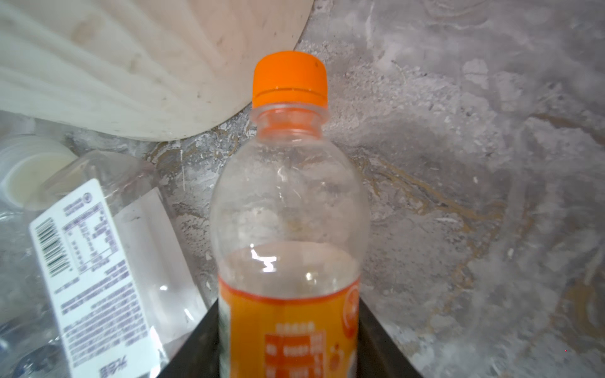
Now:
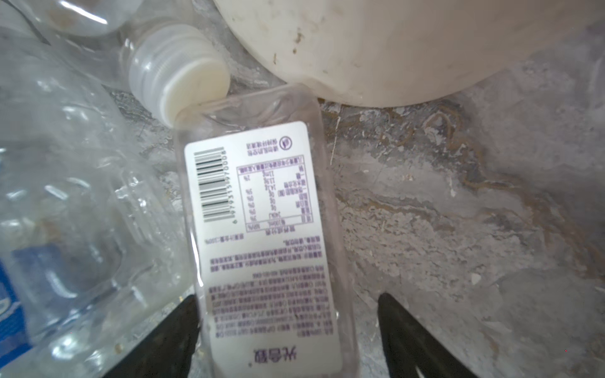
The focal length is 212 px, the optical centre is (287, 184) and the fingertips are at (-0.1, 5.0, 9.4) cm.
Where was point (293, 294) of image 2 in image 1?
[119, 312]
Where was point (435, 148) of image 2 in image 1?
[258, 148]
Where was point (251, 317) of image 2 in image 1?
[95, 342]
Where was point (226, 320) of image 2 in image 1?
[79, 350]
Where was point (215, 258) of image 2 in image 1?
[64, 303]
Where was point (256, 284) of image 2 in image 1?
[94, 314]
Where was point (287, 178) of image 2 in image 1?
[95, 223]
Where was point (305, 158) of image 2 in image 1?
[102, 204]
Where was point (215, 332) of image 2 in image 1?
[72, 363]
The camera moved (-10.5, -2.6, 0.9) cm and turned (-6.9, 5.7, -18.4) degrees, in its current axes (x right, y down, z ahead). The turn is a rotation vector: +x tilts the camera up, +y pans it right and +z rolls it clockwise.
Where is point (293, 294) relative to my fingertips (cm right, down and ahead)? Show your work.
Same point in image 1: (119, 312)
Lens distortion: small
With the camera's turn undone = (119, 312) rotated by (6.9, -5.7, 18.4) degrees = (61, 226)
Shift in x = 61 - 293 = -232 px
Pixels from centre = 61 - 287 = -226 px
Depth = (focal length × move right - pixels from centre × move ahead) / shift = (212 × (-10.5) - (-226) × 0.9) / (-232) = (-2226 - (-203.4)) / (-232) = -2022.6 / (-232) = 8.7 cm
Right of the camera ≈ 0.3 cm
Down from the camera ≈ 4.2 cm
From the fingertips = (right, down, depth) - fingertips = (0.3, 4.2, 8.7) - (-0.1, 5.0, 9.4) = (0.4, -0.8, -0.7) cm
Between the fingers? maybe
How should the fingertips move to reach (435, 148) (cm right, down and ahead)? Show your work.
Same point in image 1: (258, 148)
Lens distortion: small
With the camera's turn undone = (258, 148) rotated by (6.9, -5.7, 18.4) degrees = (253, 109)
Shift in x = 253 - 435 = -182 px
Pixels from centre = 253 - 287 = -34 px
Depth = (focal length × move right - pixels from centre × move ahead) / shift = (212 × (-10.5) - (-34) × 0.9) / (-182) = (-2226 - (-30.6)) / (-182) = -2195.4 / (-182) = 12.1 cm
Right of the camera = (x - centre x) × depth / focal length = (435 - 287) × 12.1 / 212 = 8.4 cm
Down from the camera = (y - centre y) × depth / focal length = (148 - 184) × 12.1 / 212 = -2.1 cm
From the fingertips = (right, down, depth) - fingertips = (8.4, -2.1, 12.1) - (-0.1, 5.0, 9.4) = (8.5, -7.1, 2.7) cm
Between the fingers? no
